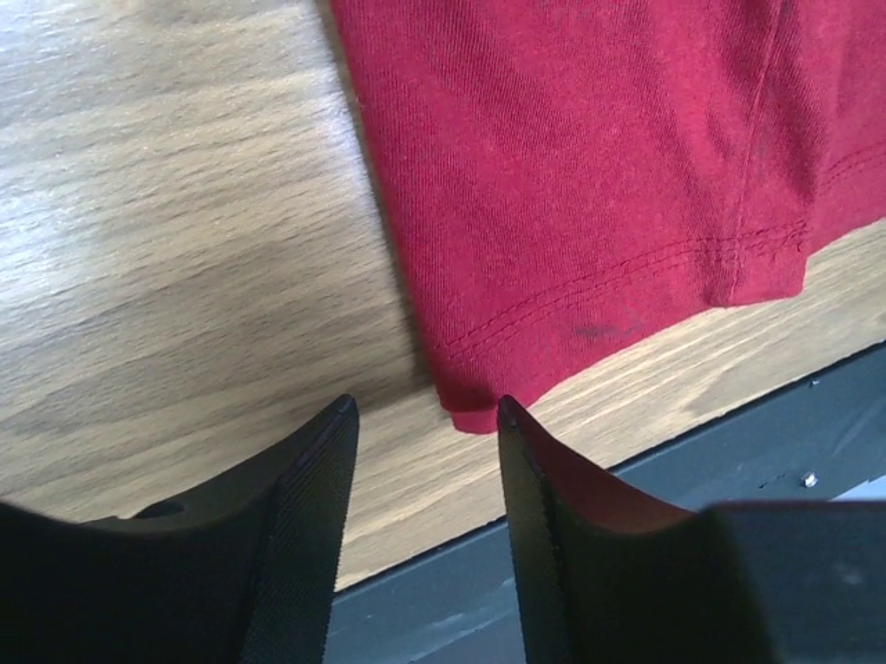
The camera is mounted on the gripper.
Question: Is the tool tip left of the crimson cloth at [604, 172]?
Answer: yes

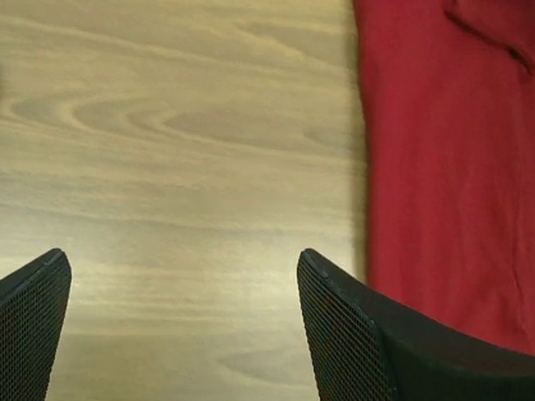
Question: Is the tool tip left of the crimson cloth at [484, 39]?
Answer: yes

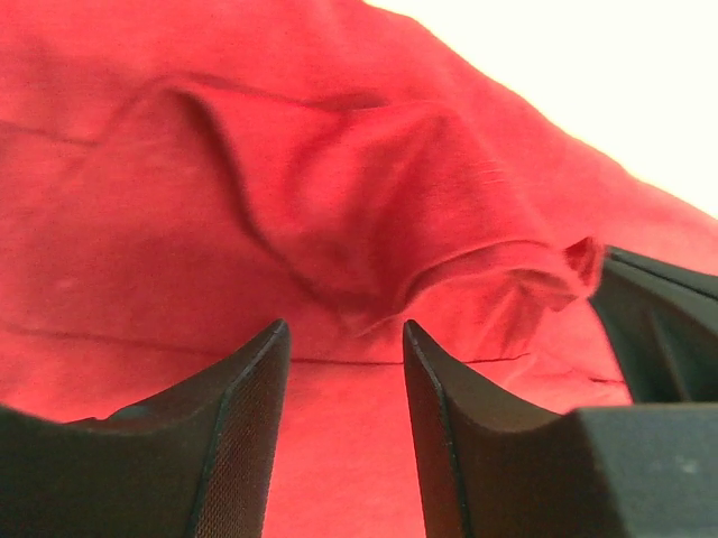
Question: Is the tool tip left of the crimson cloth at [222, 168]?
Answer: no

